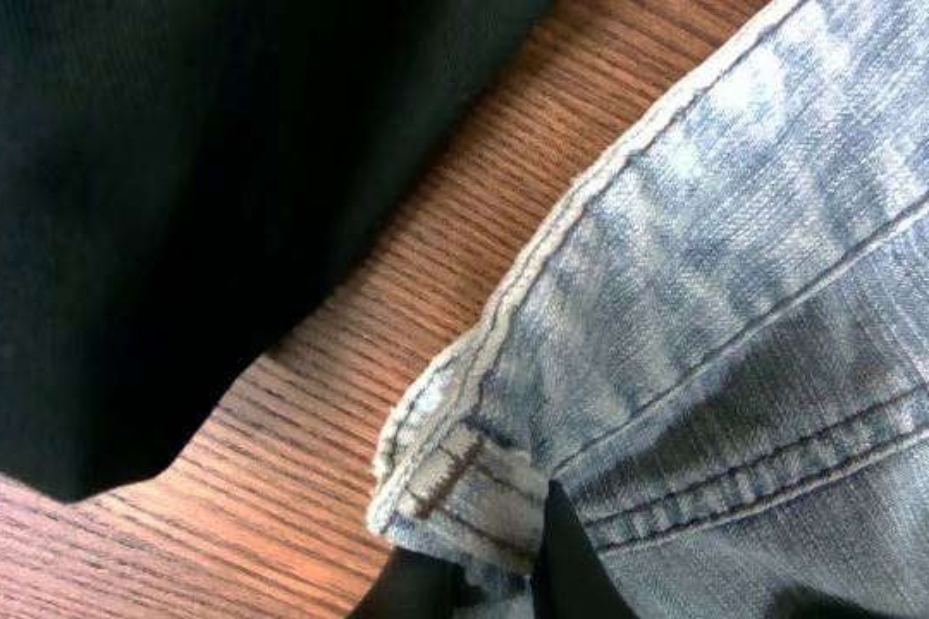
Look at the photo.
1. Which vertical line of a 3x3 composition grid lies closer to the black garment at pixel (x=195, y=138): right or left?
Left.
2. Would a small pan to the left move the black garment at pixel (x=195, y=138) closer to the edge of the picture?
No.
